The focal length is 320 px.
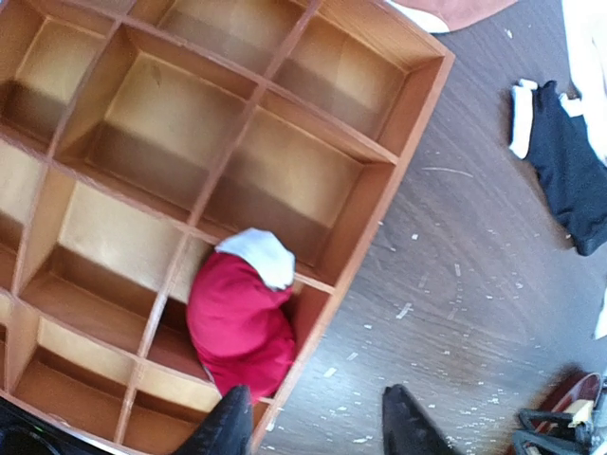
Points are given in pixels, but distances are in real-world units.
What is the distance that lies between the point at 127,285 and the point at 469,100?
305 millimetres

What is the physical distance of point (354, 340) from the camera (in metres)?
0.248

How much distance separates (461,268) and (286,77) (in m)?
0.215

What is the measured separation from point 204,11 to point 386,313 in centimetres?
26.4

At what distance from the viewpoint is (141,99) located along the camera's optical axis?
171 millimetres

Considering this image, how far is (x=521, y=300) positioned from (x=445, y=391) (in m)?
0.134

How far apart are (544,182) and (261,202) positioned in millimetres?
285

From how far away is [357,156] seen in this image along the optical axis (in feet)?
0.677

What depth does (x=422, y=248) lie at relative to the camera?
0.249m

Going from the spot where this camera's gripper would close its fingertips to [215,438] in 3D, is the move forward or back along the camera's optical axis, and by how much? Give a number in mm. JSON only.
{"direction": "back", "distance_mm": 30}

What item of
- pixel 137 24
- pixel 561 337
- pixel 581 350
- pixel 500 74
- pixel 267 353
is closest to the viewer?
pixel 137 24

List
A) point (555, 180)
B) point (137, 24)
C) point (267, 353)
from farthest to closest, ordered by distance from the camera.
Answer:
point (555, 180) > point (267, 353) > point (137, 24)

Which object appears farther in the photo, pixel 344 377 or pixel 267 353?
pixel 344 377

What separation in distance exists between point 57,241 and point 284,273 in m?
0.159

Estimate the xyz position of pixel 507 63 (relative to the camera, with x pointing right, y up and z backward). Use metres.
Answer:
(0.192, 0.170, -0.242)

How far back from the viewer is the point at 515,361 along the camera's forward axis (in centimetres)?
32.9

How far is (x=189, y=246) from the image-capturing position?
0.645 feet

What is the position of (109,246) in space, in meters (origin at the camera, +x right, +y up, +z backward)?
(-0.134, -0.007, -0.182)

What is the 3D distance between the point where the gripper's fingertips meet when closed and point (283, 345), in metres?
0.093

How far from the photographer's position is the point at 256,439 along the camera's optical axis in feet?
0.623

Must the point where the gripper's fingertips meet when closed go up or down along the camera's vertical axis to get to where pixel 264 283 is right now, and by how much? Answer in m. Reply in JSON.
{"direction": "up", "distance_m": 0.028}

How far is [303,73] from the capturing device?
0.197 meters

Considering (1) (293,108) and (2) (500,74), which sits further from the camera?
(2) (500,74)

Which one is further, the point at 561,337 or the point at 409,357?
the point at 561,337

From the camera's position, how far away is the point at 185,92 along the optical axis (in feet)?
0.586

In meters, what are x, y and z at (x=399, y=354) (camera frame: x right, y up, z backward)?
(0.078, -0.105, -0.265)

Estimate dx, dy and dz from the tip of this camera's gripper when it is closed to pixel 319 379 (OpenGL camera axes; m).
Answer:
(0.004, -0.066, -0.153)
